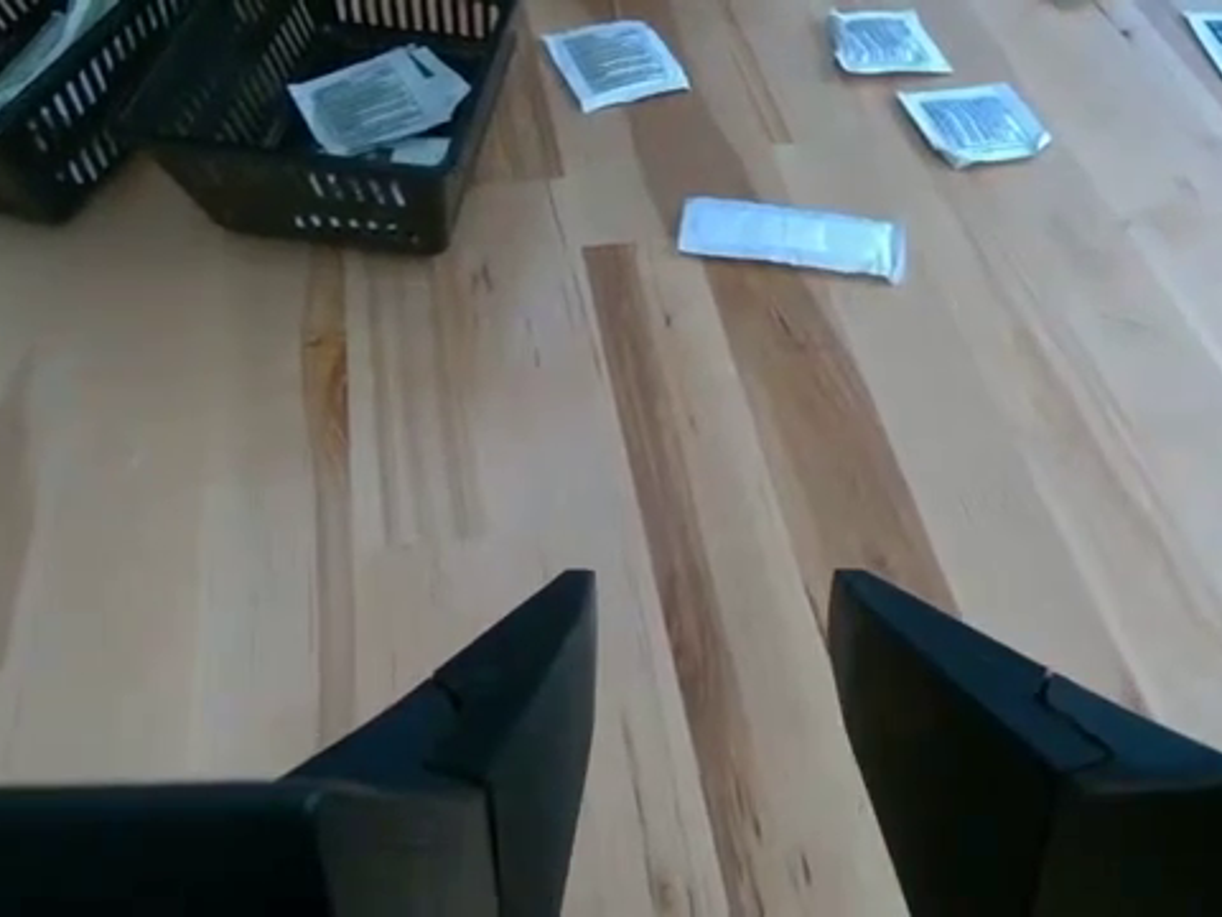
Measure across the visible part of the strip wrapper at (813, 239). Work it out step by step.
Physical size ≈ 8.9 cm
Opposite edges: (681, 221), (905, 253)
Size in the image = sqrt((905 - 681)^2 + (253 - 221)^2) = 226 px
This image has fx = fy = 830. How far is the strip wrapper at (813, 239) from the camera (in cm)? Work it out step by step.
Distance = focal length * physical size / size in the image = 830 * 8.9 / 226 = 32.7 cm
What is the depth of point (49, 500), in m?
0.251
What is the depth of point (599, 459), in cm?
26.9
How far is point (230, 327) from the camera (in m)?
0.288
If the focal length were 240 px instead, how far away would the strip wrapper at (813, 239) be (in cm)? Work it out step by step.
Distance = focal length * physical size / size in the image = 240 * 8.9 / 226 = 9.5 cm
